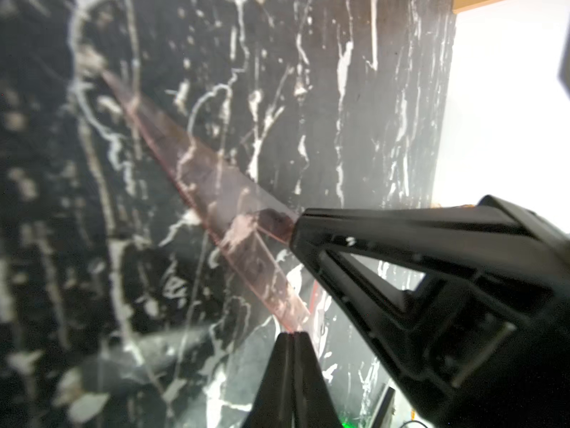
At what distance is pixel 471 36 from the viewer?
0.384 metres

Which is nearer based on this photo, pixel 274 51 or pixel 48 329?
pixel 48 329

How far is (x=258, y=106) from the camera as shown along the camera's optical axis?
0.085 meters

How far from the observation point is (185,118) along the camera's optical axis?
6.7cm

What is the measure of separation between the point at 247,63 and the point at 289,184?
4.6 centimetres

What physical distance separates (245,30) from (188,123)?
1.42 inches

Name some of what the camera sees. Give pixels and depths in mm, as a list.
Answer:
- tinted ruler (219, 192): 79 mm

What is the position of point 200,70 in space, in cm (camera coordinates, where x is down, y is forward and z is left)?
(-3.8, 6.8, 2.4)

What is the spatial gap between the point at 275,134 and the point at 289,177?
1.9 cm

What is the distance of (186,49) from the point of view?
0.064m

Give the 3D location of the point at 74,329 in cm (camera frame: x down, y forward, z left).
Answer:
(2.4, 5.6, 4.7)

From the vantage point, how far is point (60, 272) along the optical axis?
52mm

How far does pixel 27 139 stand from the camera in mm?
45

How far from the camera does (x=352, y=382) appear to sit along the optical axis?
0.223 m

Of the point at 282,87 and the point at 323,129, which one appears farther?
the point at 323,129

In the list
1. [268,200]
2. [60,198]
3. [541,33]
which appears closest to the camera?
[60,198]

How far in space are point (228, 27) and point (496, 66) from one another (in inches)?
20.13

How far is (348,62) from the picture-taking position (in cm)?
12.9
